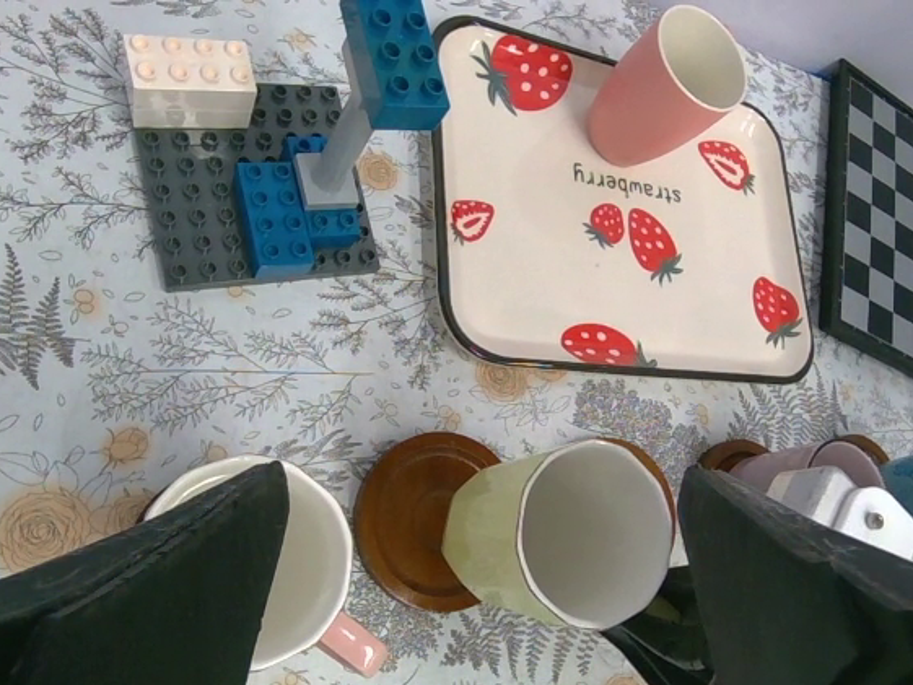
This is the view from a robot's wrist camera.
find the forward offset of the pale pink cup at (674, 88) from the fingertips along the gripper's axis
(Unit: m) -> 0.378 m
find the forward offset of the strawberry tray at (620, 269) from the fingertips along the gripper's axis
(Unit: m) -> 0.348 m
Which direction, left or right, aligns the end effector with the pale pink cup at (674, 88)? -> right
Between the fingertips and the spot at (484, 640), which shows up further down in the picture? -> the spot at (484, 640)
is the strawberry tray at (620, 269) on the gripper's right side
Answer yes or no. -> yes
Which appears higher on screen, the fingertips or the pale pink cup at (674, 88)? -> the pale pink cup at (674, 88)
